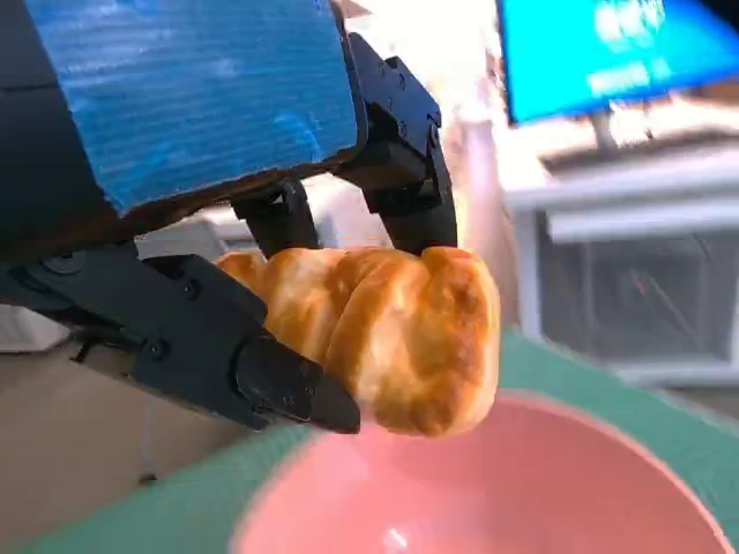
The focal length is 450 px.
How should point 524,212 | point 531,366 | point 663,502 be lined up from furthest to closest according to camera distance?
point 524,212 > point 531,366 > point 663,502

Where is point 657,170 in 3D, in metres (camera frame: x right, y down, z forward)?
(0.554, -0.210, 0.858)

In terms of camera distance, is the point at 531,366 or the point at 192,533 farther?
the point at 531,366

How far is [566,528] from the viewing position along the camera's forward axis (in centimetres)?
24.1

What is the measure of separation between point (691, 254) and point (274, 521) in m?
1.24

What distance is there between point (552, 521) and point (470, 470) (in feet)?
0.17

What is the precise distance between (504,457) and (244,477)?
223 millimetres

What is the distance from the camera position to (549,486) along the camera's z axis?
0.821 feet

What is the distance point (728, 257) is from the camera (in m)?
1.09

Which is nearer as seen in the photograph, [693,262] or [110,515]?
[110,515]

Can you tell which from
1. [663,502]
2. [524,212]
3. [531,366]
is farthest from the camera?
[524,212]

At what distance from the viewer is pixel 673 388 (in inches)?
50.05

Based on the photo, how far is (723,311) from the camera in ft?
3.80

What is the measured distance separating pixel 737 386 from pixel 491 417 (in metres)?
1.37

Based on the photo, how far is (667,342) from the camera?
4.024 ft

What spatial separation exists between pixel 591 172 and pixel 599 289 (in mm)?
396

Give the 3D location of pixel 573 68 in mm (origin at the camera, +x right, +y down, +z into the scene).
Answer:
(434, -447, 950)

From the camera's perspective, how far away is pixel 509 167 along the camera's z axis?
1.07 m

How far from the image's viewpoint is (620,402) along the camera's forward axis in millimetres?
382

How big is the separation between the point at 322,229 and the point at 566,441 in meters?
1.00

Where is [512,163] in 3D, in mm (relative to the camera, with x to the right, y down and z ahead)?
(348, -282, 1090)

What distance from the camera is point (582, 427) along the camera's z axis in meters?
0.24

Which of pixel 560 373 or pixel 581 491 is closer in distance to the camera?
pixel 581 491
